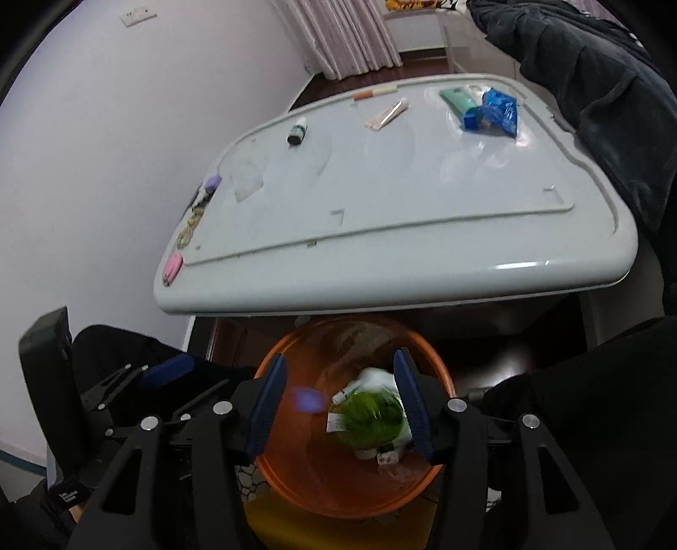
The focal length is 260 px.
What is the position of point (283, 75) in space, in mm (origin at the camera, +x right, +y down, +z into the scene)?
(-356, -1335, 1150)

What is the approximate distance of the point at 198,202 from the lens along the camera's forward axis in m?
0.41

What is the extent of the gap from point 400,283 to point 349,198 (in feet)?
0.40

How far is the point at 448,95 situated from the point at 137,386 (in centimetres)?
52.8

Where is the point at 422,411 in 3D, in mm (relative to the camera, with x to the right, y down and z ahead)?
(27, 39, 77)

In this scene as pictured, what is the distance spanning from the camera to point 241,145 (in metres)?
0.49

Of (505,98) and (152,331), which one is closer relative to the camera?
(505,98)

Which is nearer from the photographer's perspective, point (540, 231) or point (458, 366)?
point (540, 231)

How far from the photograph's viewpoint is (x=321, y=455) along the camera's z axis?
36.8cm

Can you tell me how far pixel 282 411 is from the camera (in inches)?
13.81

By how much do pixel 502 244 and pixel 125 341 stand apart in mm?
408

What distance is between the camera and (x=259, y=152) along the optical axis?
0.43 m

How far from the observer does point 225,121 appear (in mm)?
797

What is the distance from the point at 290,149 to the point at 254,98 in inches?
37.27

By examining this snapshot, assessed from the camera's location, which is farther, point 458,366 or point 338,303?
point 458,366

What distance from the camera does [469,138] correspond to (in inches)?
9.93

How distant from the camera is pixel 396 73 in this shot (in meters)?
1.29
